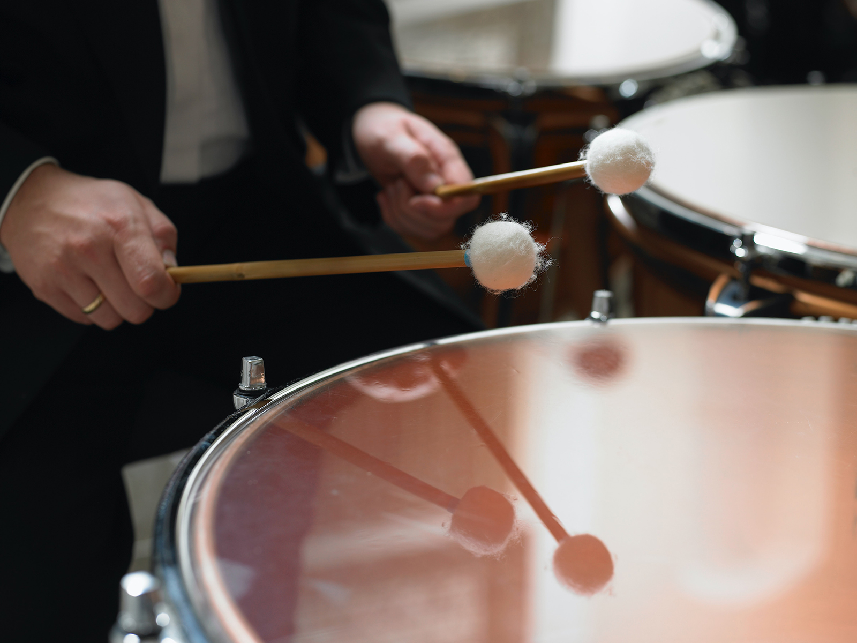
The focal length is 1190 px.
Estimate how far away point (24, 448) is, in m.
0.882
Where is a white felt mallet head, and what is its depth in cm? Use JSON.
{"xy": [505, 255], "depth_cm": 72.7}
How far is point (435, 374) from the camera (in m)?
0.795
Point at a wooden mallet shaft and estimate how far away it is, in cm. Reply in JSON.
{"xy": [316, 266], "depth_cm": 78.1}
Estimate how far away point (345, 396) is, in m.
0.763
